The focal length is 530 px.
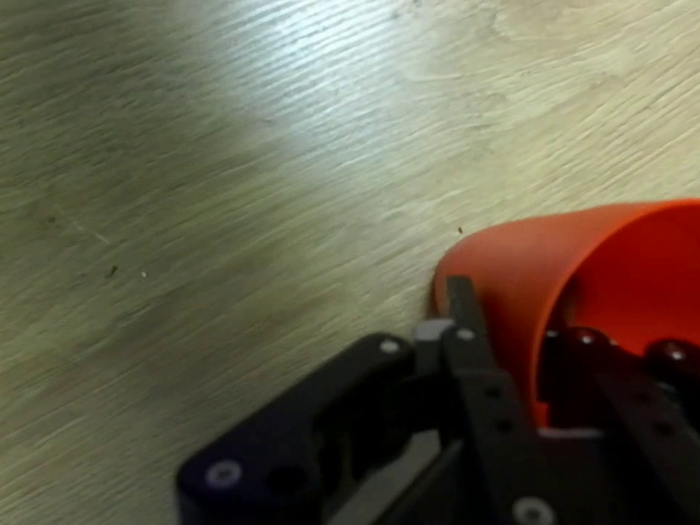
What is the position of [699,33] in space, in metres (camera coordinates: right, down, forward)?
(0.170, -0.112, 0.250)

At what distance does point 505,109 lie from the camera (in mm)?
242

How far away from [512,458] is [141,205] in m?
0.192

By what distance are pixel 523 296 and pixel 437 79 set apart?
132 millimetres

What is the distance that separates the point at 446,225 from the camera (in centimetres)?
24.3

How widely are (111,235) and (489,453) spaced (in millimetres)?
193

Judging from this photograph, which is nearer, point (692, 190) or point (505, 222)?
point (505, 222)

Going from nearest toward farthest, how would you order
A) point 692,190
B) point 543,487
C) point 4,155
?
point 543,487, point 4,155, point 692,190

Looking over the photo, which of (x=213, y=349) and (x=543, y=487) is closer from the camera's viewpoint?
(x=543, y=487)

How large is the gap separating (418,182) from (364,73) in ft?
0.173

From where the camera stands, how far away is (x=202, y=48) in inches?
8.80

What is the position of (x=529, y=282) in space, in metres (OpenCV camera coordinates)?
(0.049, 0.005, 0.143)

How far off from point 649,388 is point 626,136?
0.192 metres

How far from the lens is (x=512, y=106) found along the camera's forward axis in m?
0.242

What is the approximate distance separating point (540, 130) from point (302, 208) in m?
0.116

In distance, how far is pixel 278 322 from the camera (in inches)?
9.37

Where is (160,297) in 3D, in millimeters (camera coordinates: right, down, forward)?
(-79, 15, 231)

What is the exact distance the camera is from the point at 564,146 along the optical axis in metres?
0.247

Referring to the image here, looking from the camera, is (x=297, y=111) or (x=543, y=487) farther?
(x=297, y=111)

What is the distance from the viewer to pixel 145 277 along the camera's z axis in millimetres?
230

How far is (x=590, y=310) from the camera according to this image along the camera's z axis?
21.6 centimetres

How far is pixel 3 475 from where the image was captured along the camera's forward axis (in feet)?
0.756

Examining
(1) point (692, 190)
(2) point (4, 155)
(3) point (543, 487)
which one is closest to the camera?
(3) point (543, 487)
